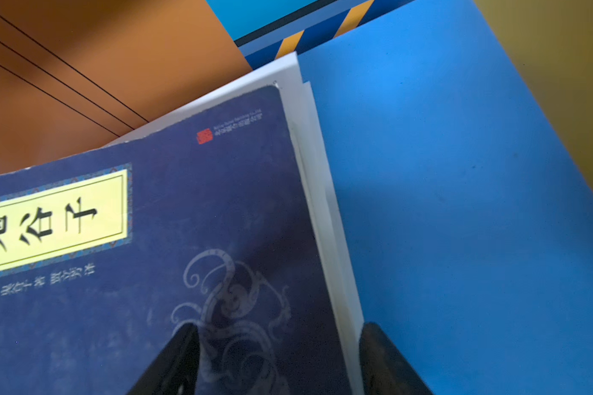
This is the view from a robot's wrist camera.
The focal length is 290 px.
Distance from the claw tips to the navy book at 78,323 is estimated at 7.5 cm.
